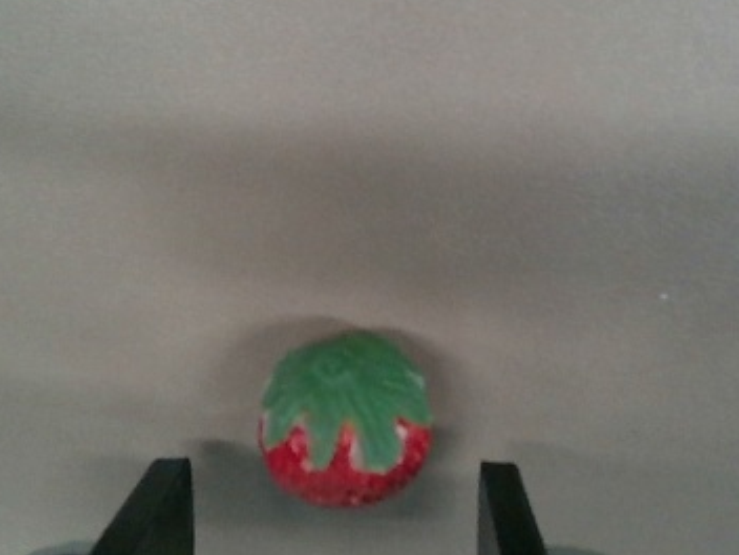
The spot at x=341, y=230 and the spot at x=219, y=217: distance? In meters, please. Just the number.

0.02

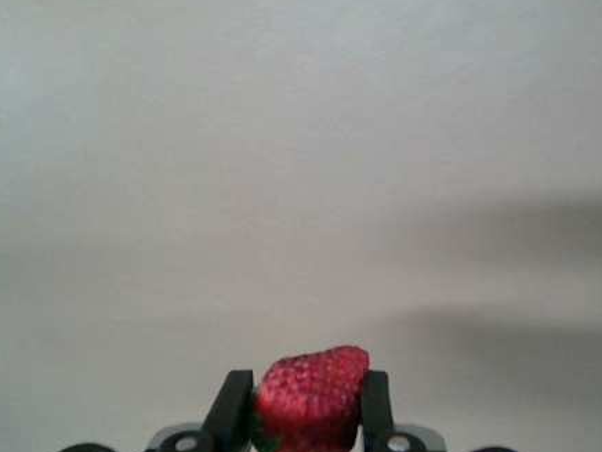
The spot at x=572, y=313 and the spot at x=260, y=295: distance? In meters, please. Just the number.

0.15

